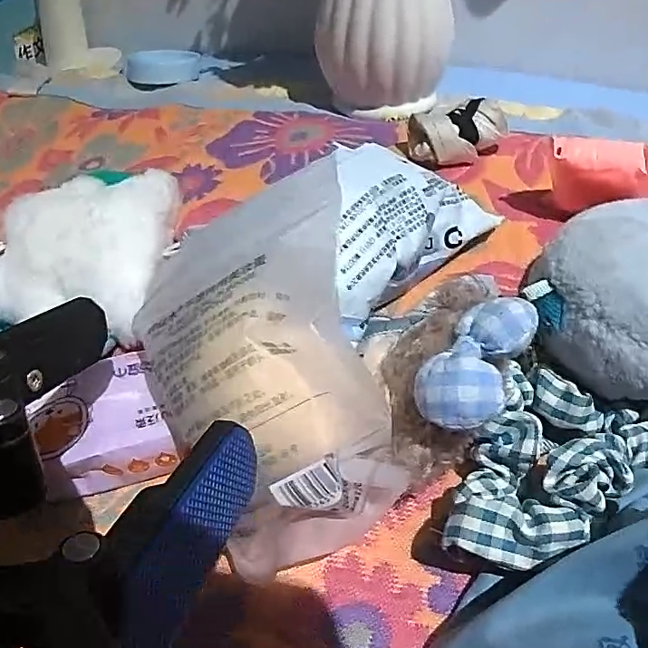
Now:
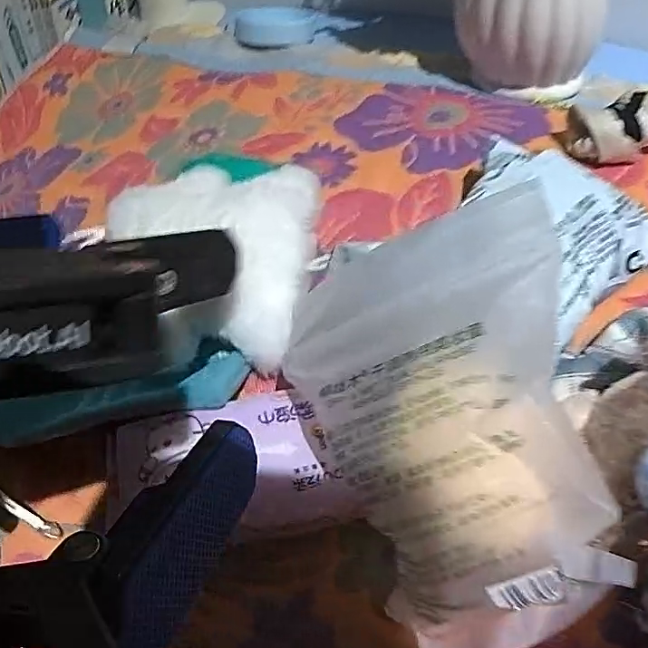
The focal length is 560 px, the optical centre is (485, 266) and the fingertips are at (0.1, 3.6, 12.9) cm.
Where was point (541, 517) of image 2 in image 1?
[308, 413]
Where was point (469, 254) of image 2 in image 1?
[272, 212]
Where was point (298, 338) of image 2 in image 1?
[144, 304]
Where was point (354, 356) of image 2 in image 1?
[176, 300]
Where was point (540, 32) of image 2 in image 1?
[387, 53]
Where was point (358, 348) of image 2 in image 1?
[179, 294]
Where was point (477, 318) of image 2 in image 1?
[262, 252]
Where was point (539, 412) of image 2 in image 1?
[316, 330]
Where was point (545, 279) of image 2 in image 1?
[325, 223]
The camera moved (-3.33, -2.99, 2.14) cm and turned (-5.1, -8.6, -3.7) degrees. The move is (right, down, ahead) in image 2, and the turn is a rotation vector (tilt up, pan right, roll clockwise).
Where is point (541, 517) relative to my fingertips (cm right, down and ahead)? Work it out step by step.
In image 1: (308, 413)
Lens distortion: noticeable, but triangulation still works here
Corrected for the turn = (308, 413) rotated by (5.1, 8.6, 3.7) degrees = (392, 348)
Parallax in y = 348 - 517 = -169 px
Pixels from centre = 348 - 266 = 82 px
Depth = (focal length * move down - pixels from centre * move ahead) / parallax = (560 * (-2.99) - 82 * 2.14) / (-169) = (-1674.4 - 175.48) / (-169) = -1849.88 / (-169) = 10.9 cm
Right of the camera ≈ 1.2 cm
Down from the camera ≈ 5.3 cm
From the fingertips = (right, down, depth) - fingertips = (1.2, 5.3, 10.9) - (0.1, 3.6, 12.9) = (1.1, 1.7, -2.0) cm
If I closed now, would that point be between the fingertips? maybe
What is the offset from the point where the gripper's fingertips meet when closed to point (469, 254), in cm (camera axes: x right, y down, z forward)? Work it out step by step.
In image 1: (272, 212)
Lens distortion: too large to triangulate
Depth by eye ≈ 14.0 cm
Right of the camera = (x - centre x) * depth / focal length = (469 - 485) * 14.0 / 560 = -0.4 cm
Down from the camera = (y - centre y) * depth / focal length = (254 - 266) * 14.0 / 560 = -0.3 cm
From the fingertips = (right, down, depth) - fingertips = (-0.4, -0.3, 14.0) - (0.1, 3.6, 12.9) = (-0.5, -3.9, 1.1) cm
If I closed now, would that point be between the fingertips? no
